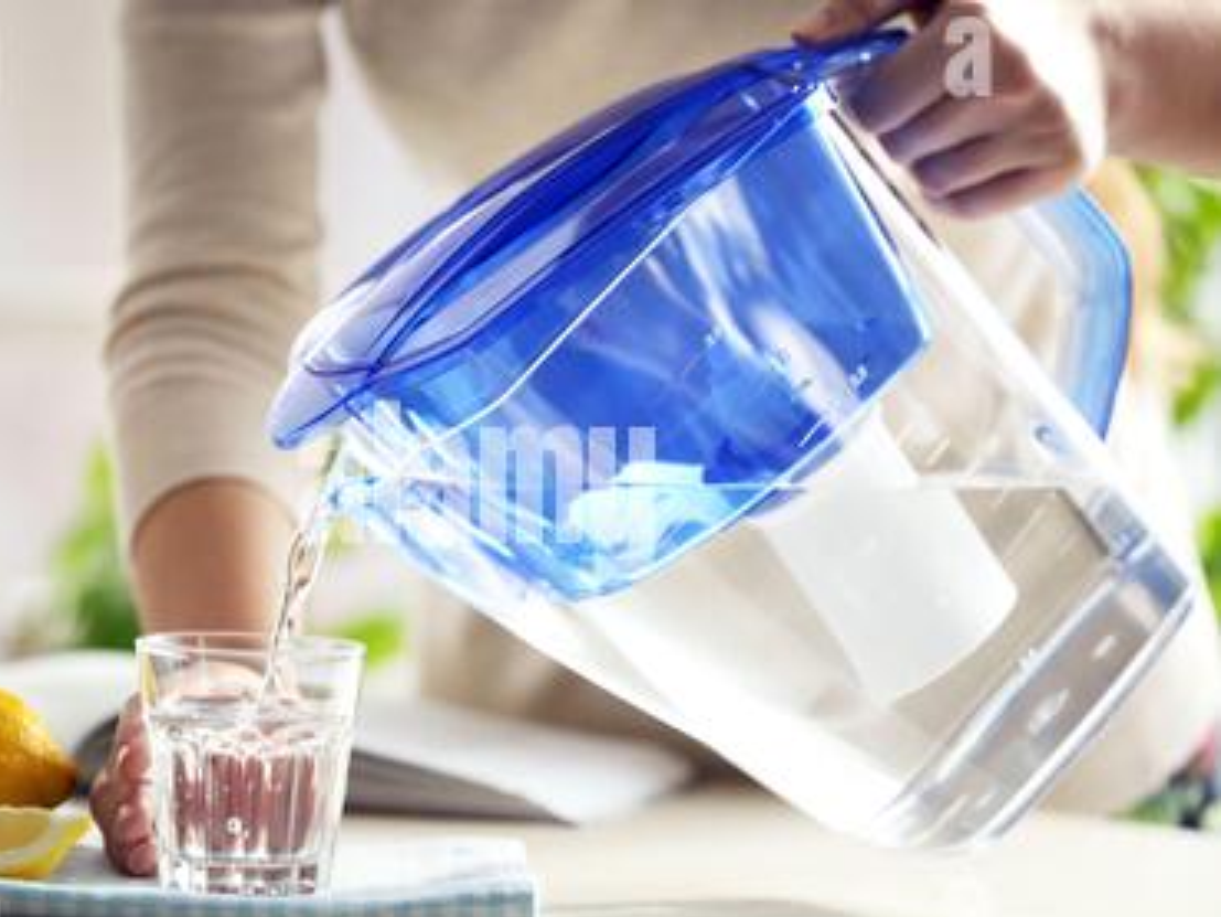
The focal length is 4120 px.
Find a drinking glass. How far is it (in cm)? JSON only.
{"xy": [246, 756], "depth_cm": 138.5}
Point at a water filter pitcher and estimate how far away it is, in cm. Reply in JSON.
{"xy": [762, 451], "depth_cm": 133.0}
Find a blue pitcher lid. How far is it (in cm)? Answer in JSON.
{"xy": [554, 226], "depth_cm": 128.5}
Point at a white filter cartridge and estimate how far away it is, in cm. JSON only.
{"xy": [888, 564], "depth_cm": 136.2}
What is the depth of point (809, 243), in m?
1.34
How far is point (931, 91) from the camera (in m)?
1.37
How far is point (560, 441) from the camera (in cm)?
130.8
